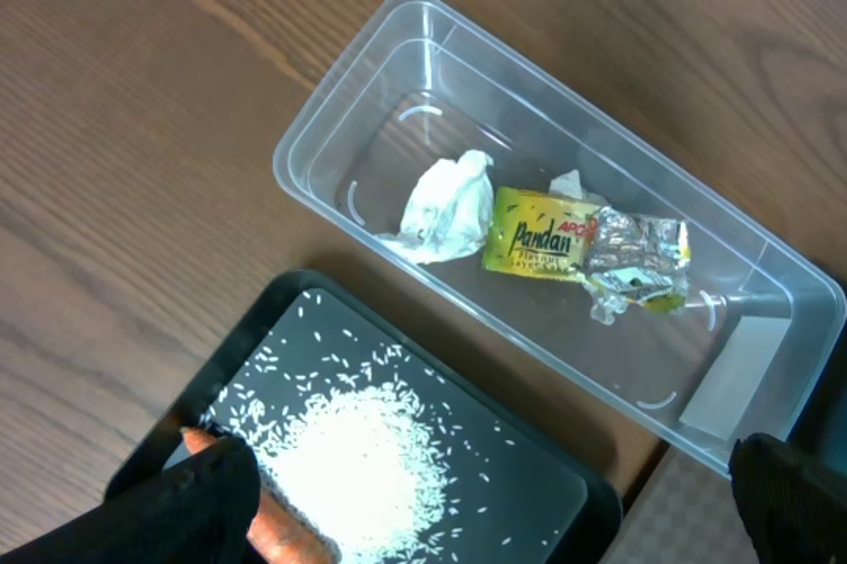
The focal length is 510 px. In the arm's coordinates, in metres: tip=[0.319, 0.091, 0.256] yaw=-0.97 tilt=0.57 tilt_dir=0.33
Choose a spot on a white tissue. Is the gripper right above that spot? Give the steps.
White tissue: at (447, 210)
Spot straight below the gripper: (425, 364)
Offset right in the picture ≈ 0.011 m
Offset up in the picture ≈ 0.101 m
Picture right, in the arm's axes = (cos(yaw), sin(yaw)) = (cos(-0.97), sin(-0.97)) = (0.565, -0.825)
Picture up, in the arm's axes = (-sin(yaw), cos(yaw)) = (0.825, 0.565)
Move = offset right × picture right + offset up × picture up = 0.011 × (0.565, -0.825) + 0.101 × (0.825, 0.565) = (0.090, 0.048) m
Target = tip + move = (0.319, 0.091) + (0.090, 0.048) = (0.409, 0.139) m
Distance to move = √(0.090² + 0.048²) = 0.102 m
Lined up (within 0.02 m)? 0.102 ≥ 0.02, so no
